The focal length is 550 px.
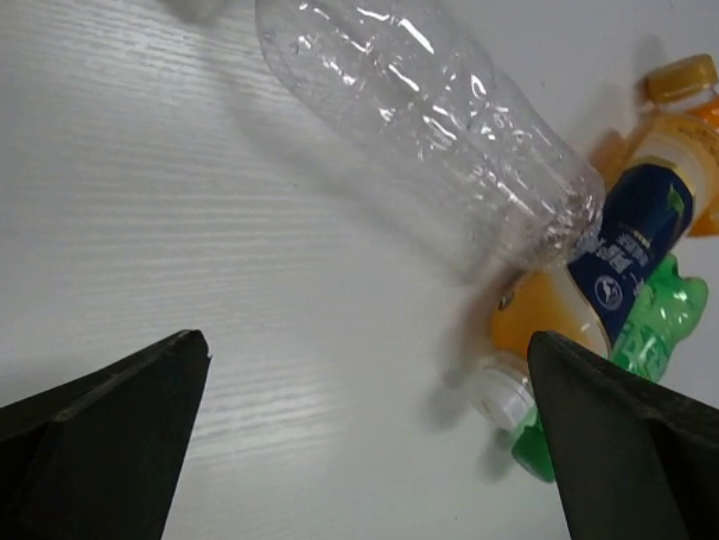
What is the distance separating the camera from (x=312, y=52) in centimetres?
21.1

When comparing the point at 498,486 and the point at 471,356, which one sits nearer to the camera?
the point at 471,356

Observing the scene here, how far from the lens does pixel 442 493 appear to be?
0.990 feet

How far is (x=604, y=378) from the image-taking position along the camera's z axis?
10.1 cm

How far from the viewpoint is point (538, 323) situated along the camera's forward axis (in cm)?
26.6

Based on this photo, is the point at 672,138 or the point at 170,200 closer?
the point at 170,200

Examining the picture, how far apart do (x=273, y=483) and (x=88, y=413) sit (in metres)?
0.163

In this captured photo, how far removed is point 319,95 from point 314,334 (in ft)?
0.334

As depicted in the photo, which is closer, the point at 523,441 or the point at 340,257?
the point at 340,257

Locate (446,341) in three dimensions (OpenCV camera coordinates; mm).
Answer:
(47, 38, 289)

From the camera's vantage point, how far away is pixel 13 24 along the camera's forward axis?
173 mm

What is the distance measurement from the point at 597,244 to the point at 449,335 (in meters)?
0.091

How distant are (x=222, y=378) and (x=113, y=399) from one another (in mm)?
122

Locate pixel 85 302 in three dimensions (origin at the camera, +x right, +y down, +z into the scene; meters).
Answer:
(-0.095, 0.011, 0.193)

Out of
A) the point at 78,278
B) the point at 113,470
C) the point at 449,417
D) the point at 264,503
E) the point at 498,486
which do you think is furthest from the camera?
the point at 498,486

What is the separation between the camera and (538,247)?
278mm

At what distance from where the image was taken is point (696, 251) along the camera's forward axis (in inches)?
17.01

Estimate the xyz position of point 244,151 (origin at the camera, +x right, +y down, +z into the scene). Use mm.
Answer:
(-45, -46, 217)

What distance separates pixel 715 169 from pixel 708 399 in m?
0.274

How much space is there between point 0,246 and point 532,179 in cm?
21.5

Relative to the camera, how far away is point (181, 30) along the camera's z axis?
20.0 centimetres

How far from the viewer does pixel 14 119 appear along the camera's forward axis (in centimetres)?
17.6

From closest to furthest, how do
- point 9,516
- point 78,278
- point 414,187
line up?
point 9,516
point 78,278
point 414,187
